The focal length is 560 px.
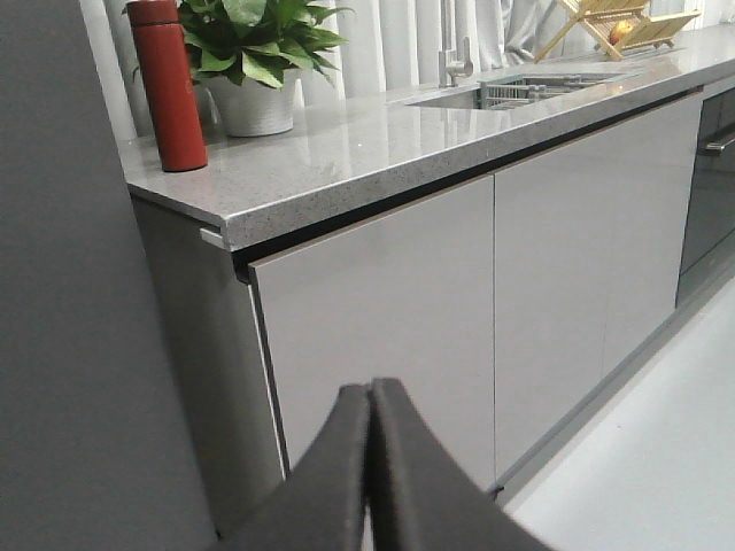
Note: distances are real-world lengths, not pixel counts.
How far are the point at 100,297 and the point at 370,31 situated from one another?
1112 mm

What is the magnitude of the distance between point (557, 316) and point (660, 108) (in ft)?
1.92

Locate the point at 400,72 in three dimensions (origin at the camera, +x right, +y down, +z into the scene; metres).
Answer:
(0.080, -0.540, 1.598)

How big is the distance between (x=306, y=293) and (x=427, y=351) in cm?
30.6

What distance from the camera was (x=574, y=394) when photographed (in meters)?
1.48

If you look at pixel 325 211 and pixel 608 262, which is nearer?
pixel 325 211

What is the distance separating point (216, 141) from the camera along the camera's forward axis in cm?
106.5

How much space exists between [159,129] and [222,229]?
281mm

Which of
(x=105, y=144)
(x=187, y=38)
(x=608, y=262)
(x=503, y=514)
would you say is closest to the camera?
(x=503, y=514)

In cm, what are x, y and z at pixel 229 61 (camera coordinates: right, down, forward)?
(-23.5, -33.3, 93.0)

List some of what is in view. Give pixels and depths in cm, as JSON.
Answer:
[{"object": "red bottle", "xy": [168, 84], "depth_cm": 78.9}]

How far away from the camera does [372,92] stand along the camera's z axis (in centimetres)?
154.4

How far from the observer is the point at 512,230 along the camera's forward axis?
3.453 feet

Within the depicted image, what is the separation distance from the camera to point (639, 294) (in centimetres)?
162.2

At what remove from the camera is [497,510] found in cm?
7.1

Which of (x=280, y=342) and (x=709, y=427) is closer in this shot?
(x=280, y=342)

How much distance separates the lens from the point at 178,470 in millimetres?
734

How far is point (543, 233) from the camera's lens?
114.0cm
